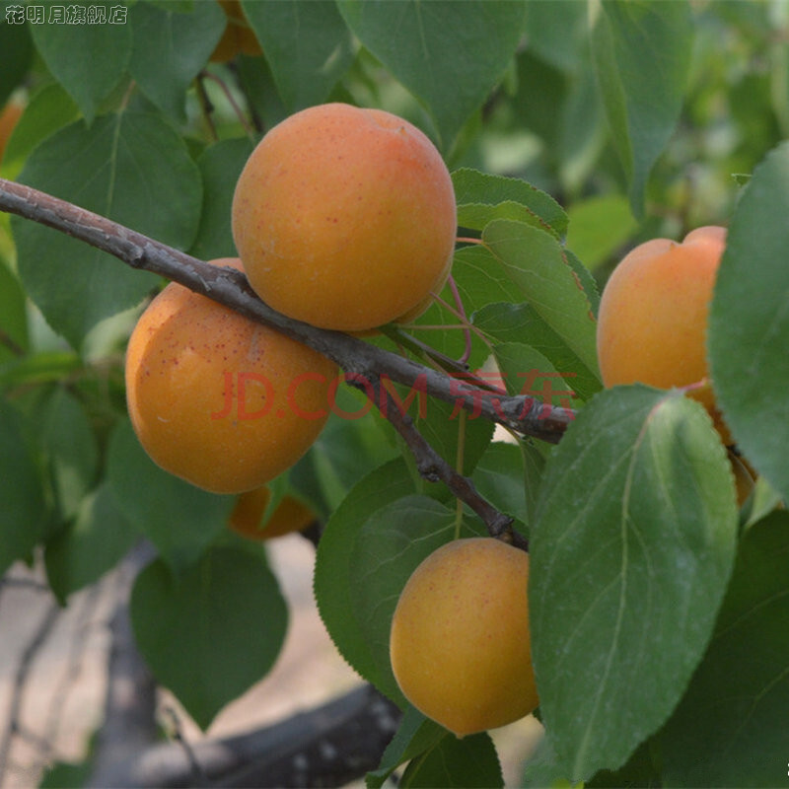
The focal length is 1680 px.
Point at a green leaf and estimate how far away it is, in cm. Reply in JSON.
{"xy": [627, 569], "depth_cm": 32.5}
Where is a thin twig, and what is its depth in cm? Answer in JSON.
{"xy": [443, 468], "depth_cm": 38.9}
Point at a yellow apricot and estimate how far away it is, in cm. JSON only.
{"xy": [222, 393], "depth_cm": 38.6}
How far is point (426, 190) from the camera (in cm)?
37.0
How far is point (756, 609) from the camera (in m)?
0.333
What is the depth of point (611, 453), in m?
0.328
